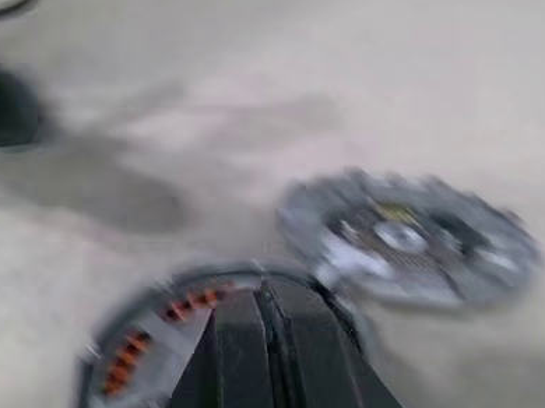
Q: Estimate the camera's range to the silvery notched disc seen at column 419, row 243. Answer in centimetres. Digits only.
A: 16.5
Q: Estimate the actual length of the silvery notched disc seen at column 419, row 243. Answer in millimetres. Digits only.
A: 78
